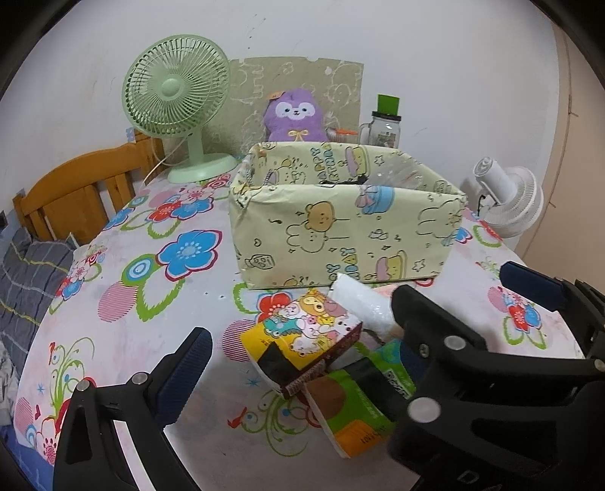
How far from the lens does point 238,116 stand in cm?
51.0

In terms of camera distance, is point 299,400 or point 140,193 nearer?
point 299,400

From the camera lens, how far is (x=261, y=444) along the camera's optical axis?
0.363 ft

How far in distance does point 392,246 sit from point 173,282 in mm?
213

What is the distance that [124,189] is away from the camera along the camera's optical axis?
1.761 ft

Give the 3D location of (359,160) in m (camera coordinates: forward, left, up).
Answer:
(0.274, -0.070, 0.134)

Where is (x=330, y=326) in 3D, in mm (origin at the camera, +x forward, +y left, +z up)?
(154, -17, -42)

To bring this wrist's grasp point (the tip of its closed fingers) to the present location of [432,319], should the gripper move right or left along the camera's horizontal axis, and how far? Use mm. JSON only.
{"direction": "right", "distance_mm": 47}

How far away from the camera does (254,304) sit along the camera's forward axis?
19.7 centimetres

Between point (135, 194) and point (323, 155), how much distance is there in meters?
0.661

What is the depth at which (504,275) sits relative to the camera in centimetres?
11.8

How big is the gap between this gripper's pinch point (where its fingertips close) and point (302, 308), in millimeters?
34

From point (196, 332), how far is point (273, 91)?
0.613 meters

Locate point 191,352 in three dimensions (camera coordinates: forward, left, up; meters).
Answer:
(0.087, 0.049, -0.038)

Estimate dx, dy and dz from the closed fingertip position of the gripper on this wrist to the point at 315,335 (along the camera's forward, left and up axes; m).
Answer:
(0.018, -0.007, -0.012)

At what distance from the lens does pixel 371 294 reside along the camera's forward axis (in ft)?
0.570

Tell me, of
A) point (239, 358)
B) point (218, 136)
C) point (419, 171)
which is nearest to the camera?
point (239, 358)

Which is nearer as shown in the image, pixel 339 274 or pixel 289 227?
pixel 289 227

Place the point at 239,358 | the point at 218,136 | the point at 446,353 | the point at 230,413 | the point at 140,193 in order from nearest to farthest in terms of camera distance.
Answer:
1. the point at 446,353
2. the point at 230,413
3. the point at 239,358
4. the point at 140,193
5. the point at 218,136

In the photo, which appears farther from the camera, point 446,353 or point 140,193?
point 140,193

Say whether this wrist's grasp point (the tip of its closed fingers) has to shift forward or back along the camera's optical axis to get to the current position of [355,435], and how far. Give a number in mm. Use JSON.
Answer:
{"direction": "back", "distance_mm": 34}

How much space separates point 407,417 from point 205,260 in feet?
0.797

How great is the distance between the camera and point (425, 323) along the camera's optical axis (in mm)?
77

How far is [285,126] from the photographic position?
449mm

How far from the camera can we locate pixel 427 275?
0.216 m

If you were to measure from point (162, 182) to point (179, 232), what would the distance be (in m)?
0.277

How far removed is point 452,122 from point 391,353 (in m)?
0.798
